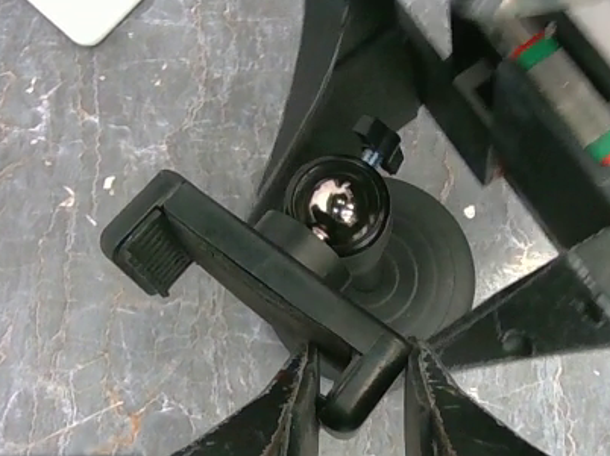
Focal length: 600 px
Distance of the spot at pixel 191,329 from the lens in centimetres?
Answer: Roughly 33 centimetres from the viewpoint.
Distance of the spot at pixel 67,344 from the lens in centimetres?
Answer: Roughly 33 centimetres from the viewpoint.
Distance of the spot at pixel 361,332 from the lens in centimetres?
Answer: Roughly 12 centimetres from the viewpoint.
Distance of the spot at pixel 47,0 from the lens in centimetres?
Answer: Roughly 37 centimetres from the viewpoint.
